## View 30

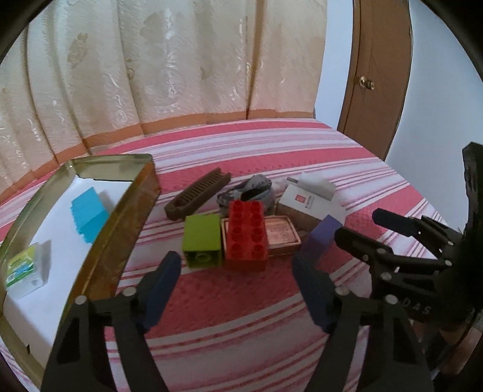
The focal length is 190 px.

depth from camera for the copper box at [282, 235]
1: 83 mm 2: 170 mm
2
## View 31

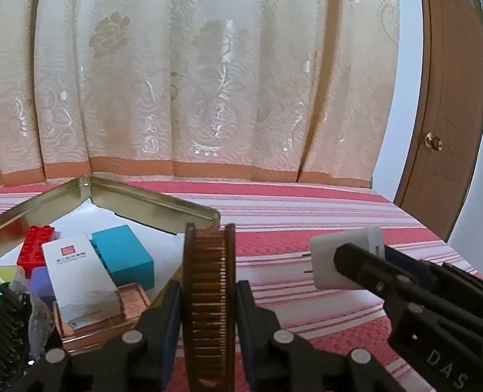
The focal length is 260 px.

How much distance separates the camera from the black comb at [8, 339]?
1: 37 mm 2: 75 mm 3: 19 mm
2
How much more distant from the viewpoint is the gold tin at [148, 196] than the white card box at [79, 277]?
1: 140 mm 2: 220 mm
1
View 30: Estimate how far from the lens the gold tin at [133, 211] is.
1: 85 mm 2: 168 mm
2
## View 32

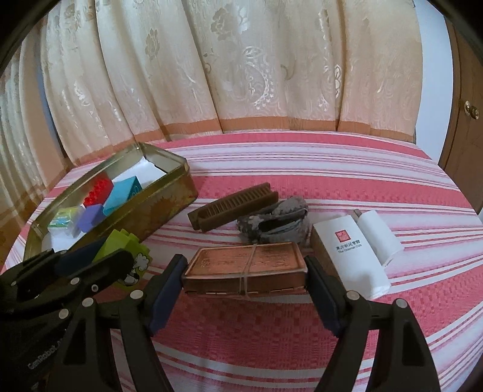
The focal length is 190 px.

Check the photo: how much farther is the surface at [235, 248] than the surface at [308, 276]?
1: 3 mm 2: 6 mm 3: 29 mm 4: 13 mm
3
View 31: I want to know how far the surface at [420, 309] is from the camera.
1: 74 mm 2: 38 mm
1
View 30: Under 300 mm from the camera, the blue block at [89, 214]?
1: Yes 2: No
1
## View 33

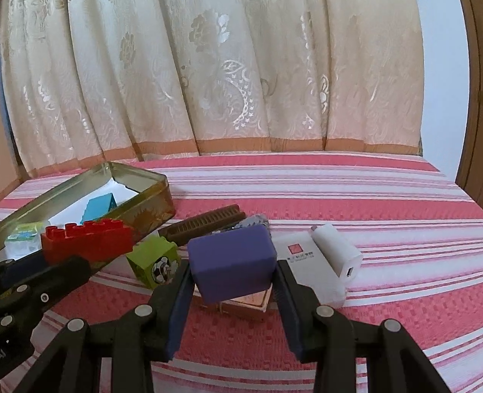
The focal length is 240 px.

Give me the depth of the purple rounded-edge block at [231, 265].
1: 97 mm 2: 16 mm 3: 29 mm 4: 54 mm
1
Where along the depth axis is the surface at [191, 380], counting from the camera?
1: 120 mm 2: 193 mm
1
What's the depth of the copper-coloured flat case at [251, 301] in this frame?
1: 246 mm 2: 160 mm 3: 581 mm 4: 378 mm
2
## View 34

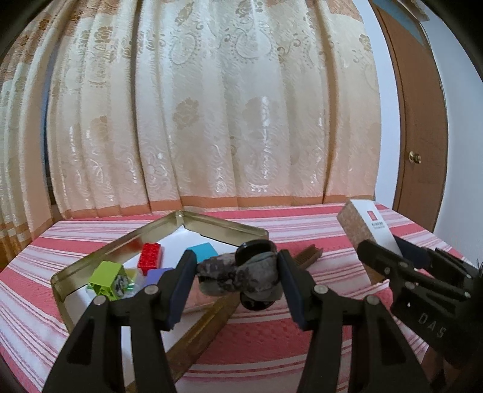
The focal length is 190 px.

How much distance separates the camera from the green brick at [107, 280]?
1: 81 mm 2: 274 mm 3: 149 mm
3
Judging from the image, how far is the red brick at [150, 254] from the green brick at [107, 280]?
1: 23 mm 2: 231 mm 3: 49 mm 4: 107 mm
4
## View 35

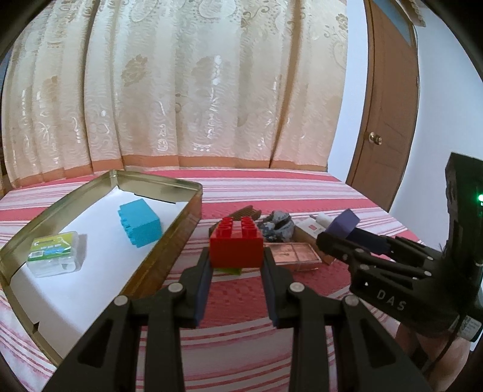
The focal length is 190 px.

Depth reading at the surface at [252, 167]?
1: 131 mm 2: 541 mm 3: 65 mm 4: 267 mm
2
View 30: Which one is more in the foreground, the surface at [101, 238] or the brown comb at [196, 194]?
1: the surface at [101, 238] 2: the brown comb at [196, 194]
1
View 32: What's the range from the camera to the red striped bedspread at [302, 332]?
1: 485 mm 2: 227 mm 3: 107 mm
3
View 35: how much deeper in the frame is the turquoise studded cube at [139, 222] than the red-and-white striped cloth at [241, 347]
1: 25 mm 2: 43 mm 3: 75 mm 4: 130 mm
3
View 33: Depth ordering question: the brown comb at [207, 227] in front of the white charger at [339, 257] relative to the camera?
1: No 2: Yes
1
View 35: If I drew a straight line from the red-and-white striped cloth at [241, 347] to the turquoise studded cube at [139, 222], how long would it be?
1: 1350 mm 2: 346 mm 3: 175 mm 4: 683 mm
3
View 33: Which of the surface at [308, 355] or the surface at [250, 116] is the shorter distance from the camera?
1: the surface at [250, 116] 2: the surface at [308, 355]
2
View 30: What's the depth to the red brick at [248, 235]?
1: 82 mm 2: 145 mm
2
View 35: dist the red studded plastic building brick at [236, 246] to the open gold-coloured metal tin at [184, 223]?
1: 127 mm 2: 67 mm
1
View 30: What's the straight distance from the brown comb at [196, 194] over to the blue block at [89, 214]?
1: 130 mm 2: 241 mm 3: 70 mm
1
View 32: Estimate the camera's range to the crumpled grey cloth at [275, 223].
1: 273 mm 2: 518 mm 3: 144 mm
3
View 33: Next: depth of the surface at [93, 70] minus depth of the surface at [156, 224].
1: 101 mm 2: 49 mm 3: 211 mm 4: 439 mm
1
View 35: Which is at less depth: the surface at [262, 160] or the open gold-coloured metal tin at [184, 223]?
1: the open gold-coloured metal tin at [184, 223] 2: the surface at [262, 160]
1
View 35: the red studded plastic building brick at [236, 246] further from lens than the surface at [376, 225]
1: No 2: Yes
1
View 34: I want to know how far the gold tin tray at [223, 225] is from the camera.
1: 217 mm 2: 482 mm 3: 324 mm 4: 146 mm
3
